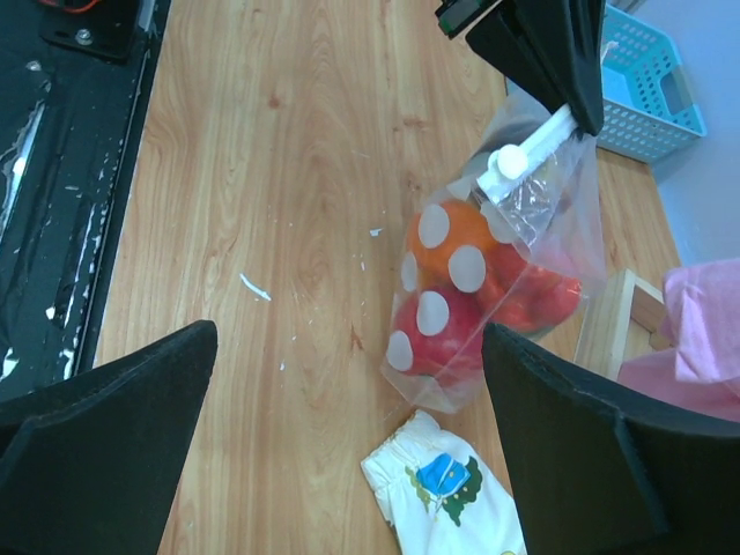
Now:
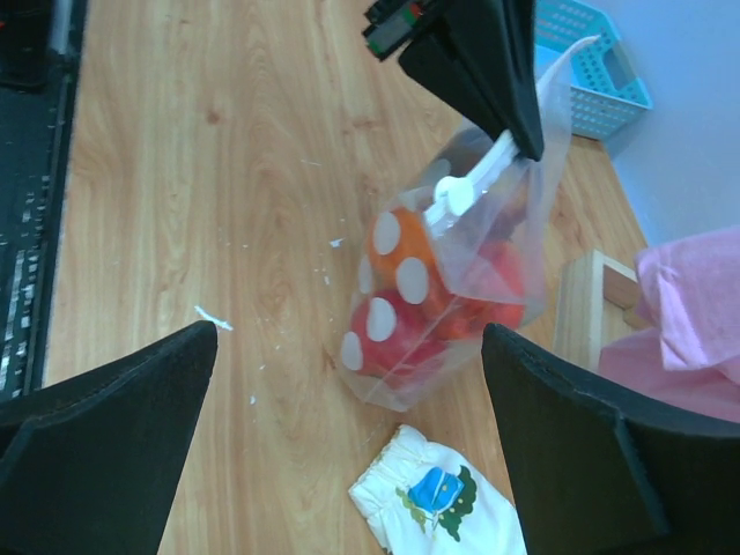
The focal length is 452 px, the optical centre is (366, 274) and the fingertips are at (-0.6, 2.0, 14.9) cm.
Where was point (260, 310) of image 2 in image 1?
[298, 285]
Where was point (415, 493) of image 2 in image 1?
[423, 474]
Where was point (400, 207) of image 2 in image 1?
[449, 198]
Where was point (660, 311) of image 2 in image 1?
[680, 326]
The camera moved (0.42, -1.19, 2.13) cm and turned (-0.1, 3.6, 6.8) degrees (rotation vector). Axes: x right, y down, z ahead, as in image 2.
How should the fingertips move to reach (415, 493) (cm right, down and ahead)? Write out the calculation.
Same point in image 1: (423, 474)
Lens distortion: small
Corrected for the turn = (423, 474) rotated by (0.1, -3.6, -6.8) degrees = (417, 465)
Parallax in y = 465 - 493 = -28 px
Pixels from centre = 465 - 274 = 191 px
Depth = (focal length × move down - pixels from centre × move ahead) / parallax = (452 × (-1.19) - 191 × 2.13) / (-28) = (-537.88 - 406.83) / (-28) = -944.71 / (-28) = 33.7 cm
Right of the camera = (x - centre x) × depth / focal length = (415 - 366) × 33.7 / 452 = 3.7 cm
Down from the camera = (y - centre y) × depth / focal length = (493 - 274) × 33.7 / 452 = 16.3 cm
From the fingertips = (right, down, depth) - fingertips = (3.7, 16.3, 33.7) - (-0.6, 2.0, 14.9) = (4.3, 14.3, 18.8) cm
Between the fingers? no
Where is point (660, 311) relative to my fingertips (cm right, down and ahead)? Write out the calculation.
Same point in image 1: (680, 326)
Lens distortion: small
Corrected for the turn = (680, 326) rotated by (0.1, -3.6, -6.8) degrees = (643, 289)
Parallax in y = 289 - 311 = -22 px
Pixels from centre = 289 - 274 = 15 px
Depth = (focal length × move down - pixels from centre × move ahead) / parallax = (452 × (-1.19) - 15 × 2.13) / (-22) = (-537.88 - 31.95) / (-22) = -569.83 / (-22) = 25.9 cm
Right of the camera ≈ 17.1 cm
Down from the camera ≈ 2.2 cm
From the fingertips = (right, down, depth) - fingertips = (17.1, 2.2, 25.9) - (-0.6, 2.0, 14.9) = (17.7, 0.2, 11.0) cm
Between the fingers? no
